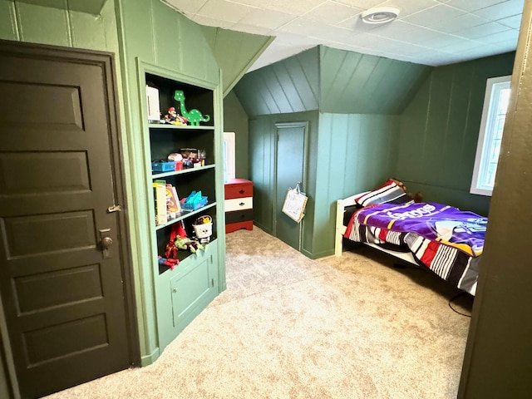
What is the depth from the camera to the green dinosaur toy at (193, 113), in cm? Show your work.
Edge pixels: (175, 90), (208, 121)
True size across the line of sight ≈ 33.5 cm
Size in the image = √((208 - 175)² + (121 - 90)²) = 45 px
Focal length ≈ 300 px
Distance = focal length × true size / size in the image = 300 × 33.5 / 45 = 223.3 cm
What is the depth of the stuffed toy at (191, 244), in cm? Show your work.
Edge pixels: (174, 241), (204, 250)
True size across the line of sight ≈ 23.1 cm
Size in the image = √((204 - 174)² + (250 - 241)²) = 31 px
Distance = focal length × true size / size in the image = 300 × 23.1 / 31 = 223.5 cm
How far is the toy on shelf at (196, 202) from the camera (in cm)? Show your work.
Edge pixels: (181, 207), (207, 196)
True size across the line of sight ≈ 22.0 cm
Size in the image = √((207 - 181)² + (207 - 196)²) = 28 px
Distance = focal length × true size / size in the image = 300 × 22.0 / 28 = 235.7 cm
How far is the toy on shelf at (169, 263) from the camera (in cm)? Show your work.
Edge pixels: (157, 258), (179, 262)
True size across the line of sight ≈ 15.1 cm
Size in the image = √((179 - 157)² + (262 - 258)²) = 22 px
Distance = focal length × true size / size in the image = 300 × 15.1 / 22 = 205.9 cm
